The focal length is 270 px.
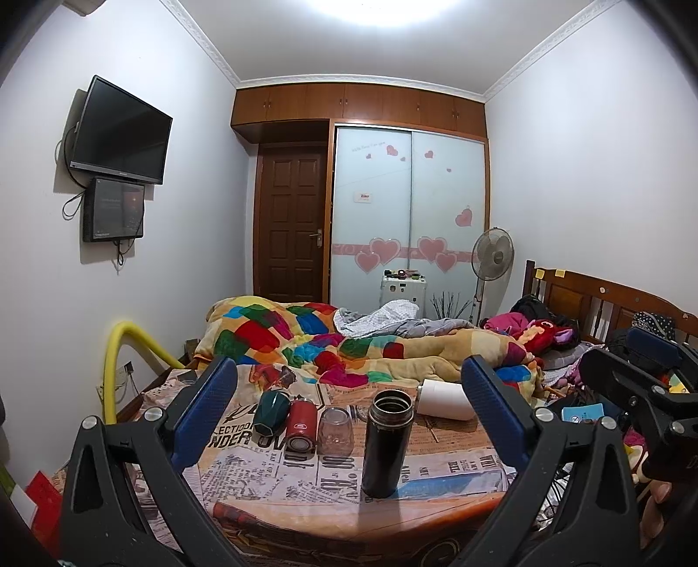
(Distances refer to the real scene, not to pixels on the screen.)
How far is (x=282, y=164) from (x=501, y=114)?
2.442 meters

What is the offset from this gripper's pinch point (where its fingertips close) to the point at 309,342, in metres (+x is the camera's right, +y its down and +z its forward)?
(-0.178, 0.232, 1.013)

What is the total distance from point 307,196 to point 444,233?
5.110 feet

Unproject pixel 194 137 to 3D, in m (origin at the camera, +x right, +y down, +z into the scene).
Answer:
(-1.198, -1.109, 1.592)

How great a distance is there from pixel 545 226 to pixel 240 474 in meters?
2.056

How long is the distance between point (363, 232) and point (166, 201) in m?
1.662

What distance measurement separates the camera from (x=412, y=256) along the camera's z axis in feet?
7.945

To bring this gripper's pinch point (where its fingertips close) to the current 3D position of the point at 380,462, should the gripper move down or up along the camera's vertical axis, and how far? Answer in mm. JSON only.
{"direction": "down", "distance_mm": 224}

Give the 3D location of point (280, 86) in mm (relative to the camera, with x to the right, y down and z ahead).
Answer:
(-698, -1944, 2089)

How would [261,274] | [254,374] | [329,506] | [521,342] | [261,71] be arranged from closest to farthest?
[329,506], [254,374], [521,342], [261,71], [261,274]

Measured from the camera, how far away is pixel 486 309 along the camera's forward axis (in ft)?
7.811

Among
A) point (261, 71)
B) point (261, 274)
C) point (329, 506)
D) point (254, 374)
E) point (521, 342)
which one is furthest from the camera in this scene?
point (261, 274)

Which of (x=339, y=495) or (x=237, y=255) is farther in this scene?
(x=237, y=255)

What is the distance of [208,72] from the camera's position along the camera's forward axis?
4.781ft

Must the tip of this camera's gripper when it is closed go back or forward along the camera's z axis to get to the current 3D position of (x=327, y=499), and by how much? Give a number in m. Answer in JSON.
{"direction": "forward", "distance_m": 0.202}

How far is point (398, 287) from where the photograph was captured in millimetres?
2132

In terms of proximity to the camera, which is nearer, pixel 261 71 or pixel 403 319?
pixel 403 319

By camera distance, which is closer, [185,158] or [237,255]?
[185,158]

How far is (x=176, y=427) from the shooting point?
64 millimetres

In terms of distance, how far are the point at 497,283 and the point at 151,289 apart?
106.87 inches

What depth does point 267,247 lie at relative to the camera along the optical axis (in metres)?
3.029

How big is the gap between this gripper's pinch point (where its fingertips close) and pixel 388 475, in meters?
0.332

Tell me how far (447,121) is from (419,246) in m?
1.304

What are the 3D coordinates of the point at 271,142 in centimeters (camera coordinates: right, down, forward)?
(-93.2, -164.8, 277.7)

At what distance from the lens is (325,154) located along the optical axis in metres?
2.844

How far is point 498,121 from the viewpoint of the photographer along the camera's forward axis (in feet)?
6.344

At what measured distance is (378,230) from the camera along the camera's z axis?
2.399m
